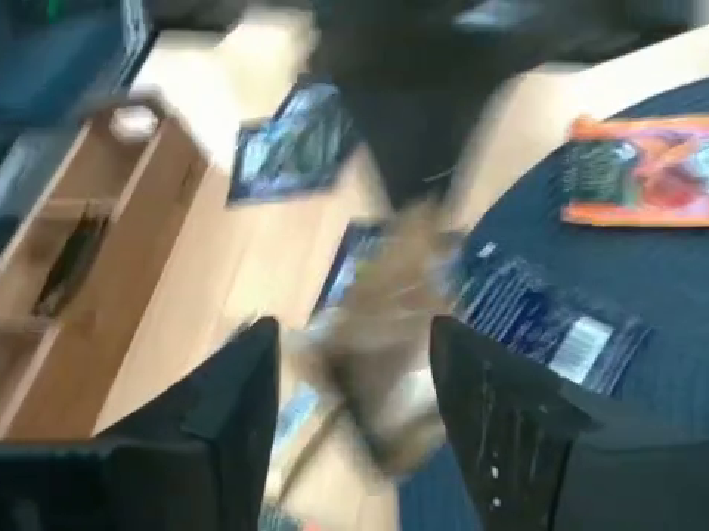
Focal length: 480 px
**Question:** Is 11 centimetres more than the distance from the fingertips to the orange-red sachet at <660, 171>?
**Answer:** Nope

